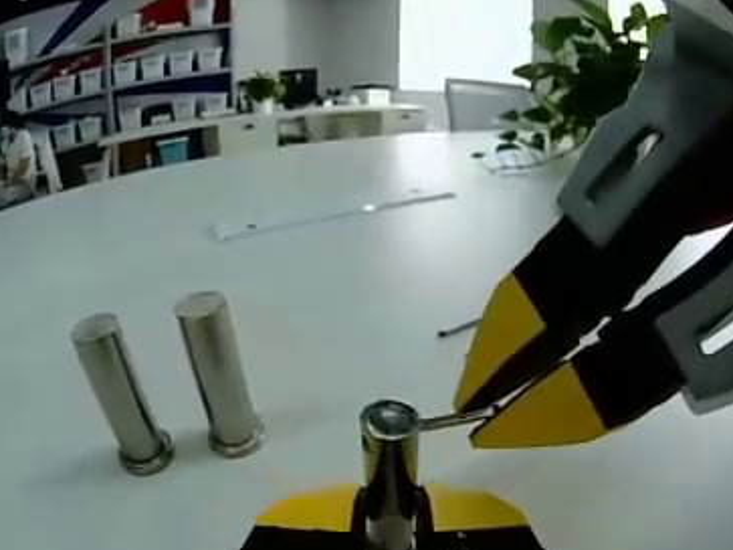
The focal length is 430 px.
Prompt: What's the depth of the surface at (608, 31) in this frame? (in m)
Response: 0.62

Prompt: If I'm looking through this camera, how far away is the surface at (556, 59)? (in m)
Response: 0.74

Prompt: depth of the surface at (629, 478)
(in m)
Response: 0.13

